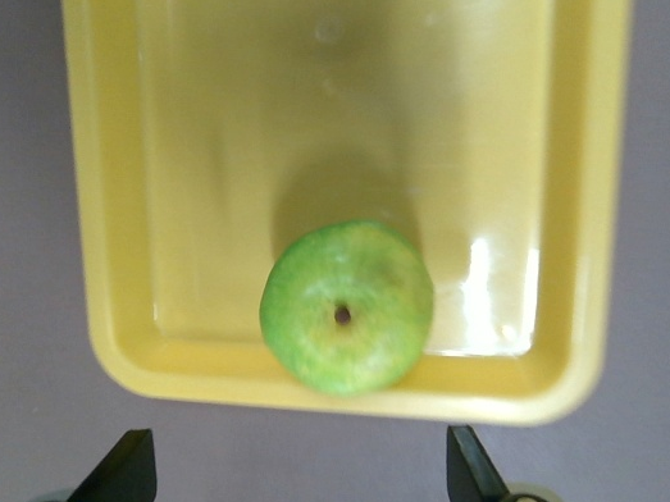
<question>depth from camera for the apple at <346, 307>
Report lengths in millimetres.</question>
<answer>around 196 millimeters</answer>
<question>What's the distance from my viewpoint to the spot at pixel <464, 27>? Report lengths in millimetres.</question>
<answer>around 241 millimeters</answer>
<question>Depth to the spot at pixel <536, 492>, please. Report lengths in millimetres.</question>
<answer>around 272 millimeters</answer>
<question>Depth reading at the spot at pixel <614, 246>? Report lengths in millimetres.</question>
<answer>around 249 millimeters</answer>
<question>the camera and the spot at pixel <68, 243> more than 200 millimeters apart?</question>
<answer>yep</answer>
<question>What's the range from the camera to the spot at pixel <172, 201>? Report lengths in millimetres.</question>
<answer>around 278 millimeters</answer>
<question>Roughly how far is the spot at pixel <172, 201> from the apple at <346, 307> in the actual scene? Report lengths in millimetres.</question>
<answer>around 136 millimeters</answer>
